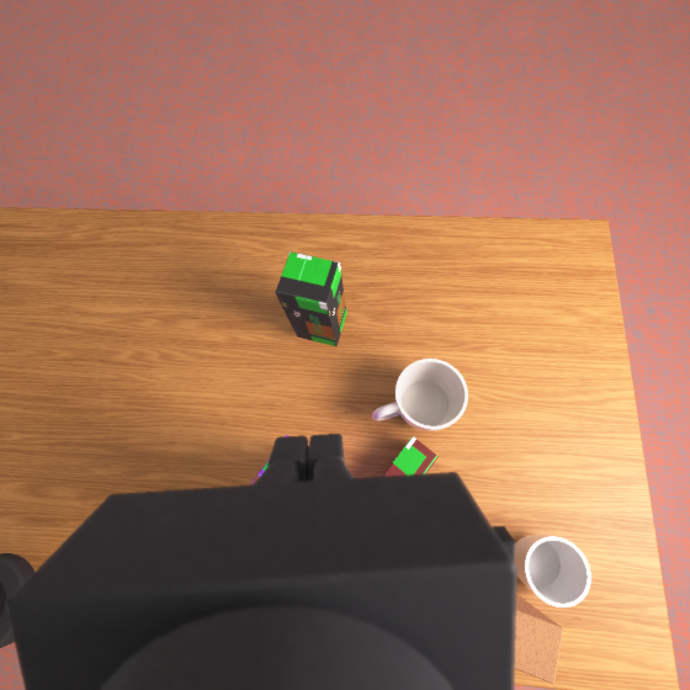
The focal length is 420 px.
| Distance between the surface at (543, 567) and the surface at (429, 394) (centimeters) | 20 cm |
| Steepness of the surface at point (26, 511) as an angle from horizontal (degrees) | 0 deg |
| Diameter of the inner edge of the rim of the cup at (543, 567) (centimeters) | 5 cm |
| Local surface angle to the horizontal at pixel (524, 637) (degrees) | 0 deg |
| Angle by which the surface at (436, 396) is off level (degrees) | 1 deg |
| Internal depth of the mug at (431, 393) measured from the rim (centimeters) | 6 cm |
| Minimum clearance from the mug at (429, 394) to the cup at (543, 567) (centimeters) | 13 cm |
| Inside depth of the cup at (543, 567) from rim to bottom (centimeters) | 5 cm |
